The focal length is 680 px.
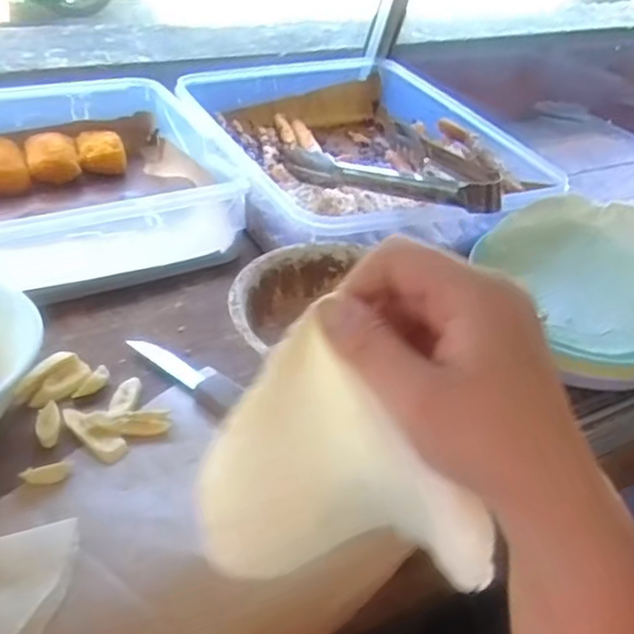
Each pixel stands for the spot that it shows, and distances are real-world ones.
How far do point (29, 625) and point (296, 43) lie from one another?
0.755 metres

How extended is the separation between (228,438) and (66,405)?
23.2 centimetres

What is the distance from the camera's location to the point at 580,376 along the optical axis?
502 mm

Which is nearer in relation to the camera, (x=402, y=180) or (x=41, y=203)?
(x=402, y=180)

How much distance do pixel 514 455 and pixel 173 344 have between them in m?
0.326

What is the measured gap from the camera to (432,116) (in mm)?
788

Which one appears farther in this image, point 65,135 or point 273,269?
point 65,135

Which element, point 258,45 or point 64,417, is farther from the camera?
point 258,45

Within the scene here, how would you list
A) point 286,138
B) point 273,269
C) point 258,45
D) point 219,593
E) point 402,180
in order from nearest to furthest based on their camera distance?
point 219,593
point 273,269
point 402,180
point 286,138
point 258,45

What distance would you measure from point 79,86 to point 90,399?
0.424 meters

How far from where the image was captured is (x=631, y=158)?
1025 millimetres

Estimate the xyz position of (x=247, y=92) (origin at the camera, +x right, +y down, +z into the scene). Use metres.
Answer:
(-0.081, -0.262, 0.792)

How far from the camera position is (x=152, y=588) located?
1.156 ft

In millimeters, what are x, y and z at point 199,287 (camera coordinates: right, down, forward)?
(-98, -24, 567)

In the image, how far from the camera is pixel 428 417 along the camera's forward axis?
0.233 metres

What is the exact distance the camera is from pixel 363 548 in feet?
1.232

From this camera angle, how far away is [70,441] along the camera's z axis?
1.400 feet

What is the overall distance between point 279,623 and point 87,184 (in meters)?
0.494

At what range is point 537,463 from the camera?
0.231m

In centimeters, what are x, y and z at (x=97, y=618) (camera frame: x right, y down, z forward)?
(-10.9, 15.0, 33.8)

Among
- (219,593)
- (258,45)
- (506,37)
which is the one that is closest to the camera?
(219,593)

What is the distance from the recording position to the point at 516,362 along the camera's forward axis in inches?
9.19

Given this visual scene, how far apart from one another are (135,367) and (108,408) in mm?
51
